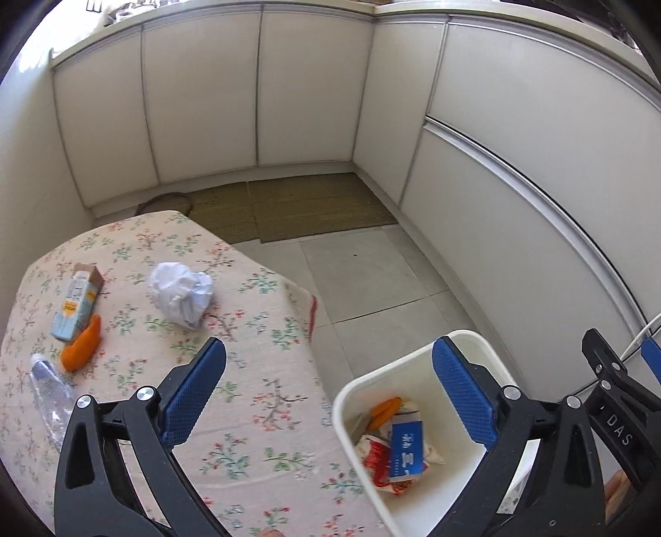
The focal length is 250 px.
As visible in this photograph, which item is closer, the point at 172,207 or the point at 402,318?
the point at 402,318

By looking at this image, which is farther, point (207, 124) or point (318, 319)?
point (207, 124)

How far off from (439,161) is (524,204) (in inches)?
10.38

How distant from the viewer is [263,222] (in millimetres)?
805

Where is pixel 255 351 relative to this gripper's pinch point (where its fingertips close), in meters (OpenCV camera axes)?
(-0.079, 0.051, 0.120)

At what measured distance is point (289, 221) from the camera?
82.0 centimetres

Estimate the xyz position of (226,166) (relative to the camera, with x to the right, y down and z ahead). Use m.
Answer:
(-0.394, -0.392, 0.854)

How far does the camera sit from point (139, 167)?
0.690 meters

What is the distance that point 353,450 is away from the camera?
0.190m

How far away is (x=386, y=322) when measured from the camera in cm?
59.9

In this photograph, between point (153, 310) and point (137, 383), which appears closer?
point (137, 383)

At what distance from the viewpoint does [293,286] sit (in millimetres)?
357

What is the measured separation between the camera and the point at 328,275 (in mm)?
682

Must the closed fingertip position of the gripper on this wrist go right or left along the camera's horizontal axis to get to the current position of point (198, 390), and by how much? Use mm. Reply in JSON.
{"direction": "left", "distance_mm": 48}

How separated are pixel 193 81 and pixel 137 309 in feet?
2.470

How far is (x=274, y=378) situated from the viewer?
9.18 inches

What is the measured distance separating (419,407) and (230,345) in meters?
0.372

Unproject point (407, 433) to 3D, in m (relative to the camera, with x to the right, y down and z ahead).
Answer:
(0.131, 0.278, 0.355)

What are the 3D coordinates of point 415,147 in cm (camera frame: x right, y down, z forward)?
(24.2, -35.2, 64.2)

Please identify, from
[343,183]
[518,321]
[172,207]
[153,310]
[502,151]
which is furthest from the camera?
[343,183]

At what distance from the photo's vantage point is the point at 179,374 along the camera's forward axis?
7.4cm

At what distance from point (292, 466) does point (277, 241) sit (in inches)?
25.37

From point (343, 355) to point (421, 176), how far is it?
51.6 cm

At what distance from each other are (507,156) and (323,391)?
0.521 meters

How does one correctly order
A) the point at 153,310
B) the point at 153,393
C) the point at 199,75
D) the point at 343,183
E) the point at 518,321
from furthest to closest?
the point at 343,183, the point at 199,75, the point at 518,321, the point at 153,310, the point at 153,393

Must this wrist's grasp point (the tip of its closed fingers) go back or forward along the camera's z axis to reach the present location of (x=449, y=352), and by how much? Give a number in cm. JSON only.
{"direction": "back", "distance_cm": 4.0}

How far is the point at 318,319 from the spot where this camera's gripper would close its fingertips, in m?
0.467
